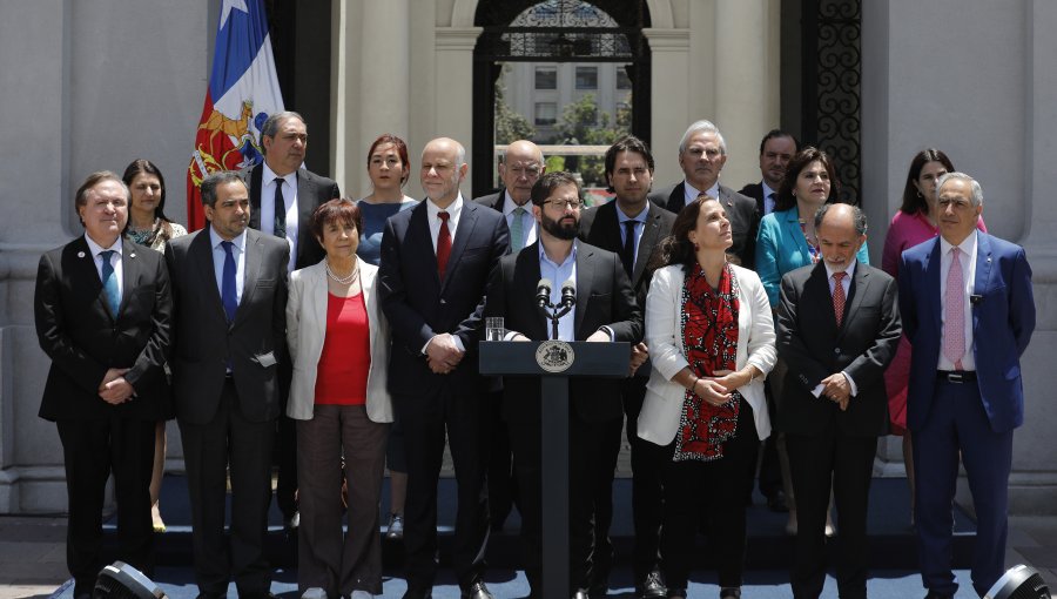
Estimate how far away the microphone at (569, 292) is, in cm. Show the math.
Edge pixels: (569, 281), (569, 307)
True size across the view ≈ 11.1 cm
Size in the image = 307 − 281 = 26 px
Focal length ≈ 1280 px
Depth = focal length × true size ÷ size in the image = 1280 × 11.1 ÷ 26 = 546.5 cm
